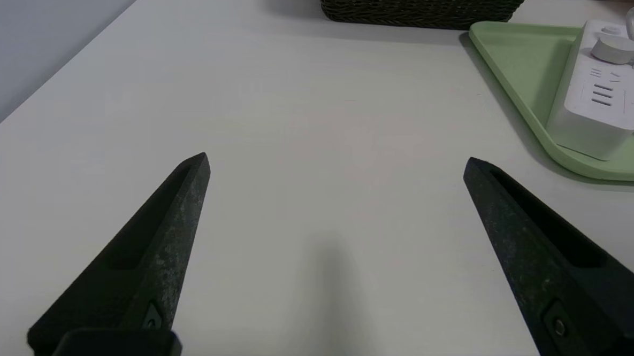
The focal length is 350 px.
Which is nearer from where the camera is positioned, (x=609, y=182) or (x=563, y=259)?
(x=563, y=259)

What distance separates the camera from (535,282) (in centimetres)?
8.8

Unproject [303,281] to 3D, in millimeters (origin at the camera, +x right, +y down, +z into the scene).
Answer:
(-7, 55, 184)

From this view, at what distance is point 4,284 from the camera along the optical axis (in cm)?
17.3

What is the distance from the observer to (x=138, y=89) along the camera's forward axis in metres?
0.303

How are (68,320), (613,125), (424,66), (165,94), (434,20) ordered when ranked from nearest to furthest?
(68,320), (613,125), (165,94), (424,66), (434,20)

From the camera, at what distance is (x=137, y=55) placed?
34.7 centimetres

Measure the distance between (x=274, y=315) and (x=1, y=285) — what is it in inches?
5.56

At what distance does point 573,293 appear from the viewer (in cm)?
7.5

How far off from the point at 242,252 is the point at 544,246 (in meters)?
0.149

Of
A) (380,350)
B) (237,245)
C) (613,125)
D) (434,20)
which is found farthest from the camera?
(434,20)

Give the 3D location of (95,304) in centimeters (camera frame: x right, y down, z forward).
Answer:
(-4.3, 2.4, 6.5)

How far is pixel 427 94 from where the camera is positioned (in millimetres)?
322

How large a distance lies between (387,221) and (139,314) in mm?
167

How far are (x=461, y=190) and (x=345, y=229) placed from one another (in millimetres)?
89

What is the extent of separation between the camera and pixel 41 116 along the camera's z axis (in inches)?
10.59

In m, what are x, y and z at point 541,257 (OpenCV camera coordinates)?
(0.055, 0.020, 0.085)

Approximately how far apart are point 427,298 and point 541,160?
0.159 meters

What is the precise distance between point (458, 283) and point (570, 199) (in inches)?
4.59

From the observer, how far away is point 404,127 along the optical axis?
284 mm

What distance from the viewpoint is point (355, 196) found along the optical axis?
228 millimetres

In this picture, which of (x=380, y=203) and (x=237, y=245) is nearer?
(x=237, y=245)

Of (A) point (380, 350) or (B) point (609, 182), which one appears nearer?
(A) point (380, 350)
